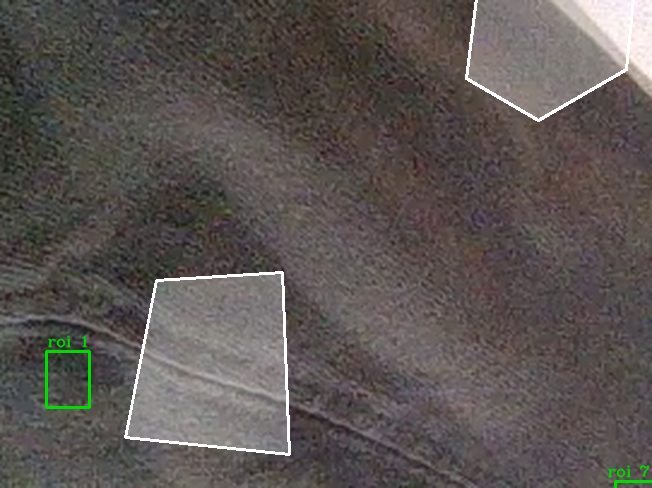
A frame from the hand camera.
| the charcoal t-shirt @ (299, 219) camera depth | 0.156 m |
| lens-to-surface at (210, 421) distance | 0.158 m |
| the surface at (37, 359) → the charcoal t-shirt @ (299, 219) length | 0.045 m |
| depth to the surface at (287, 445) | 0.163 m |
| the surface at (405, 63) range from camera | 0.161 m |
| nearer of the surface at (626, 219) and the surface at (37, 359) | The surface at (37, 359) |
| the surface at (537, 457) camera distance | 0.180 m |
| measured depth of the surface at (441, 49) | 0.164 m |
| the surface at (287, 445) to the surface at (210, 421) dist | 0.014 m |
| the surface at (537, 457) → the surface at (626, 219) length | 0.050 m |
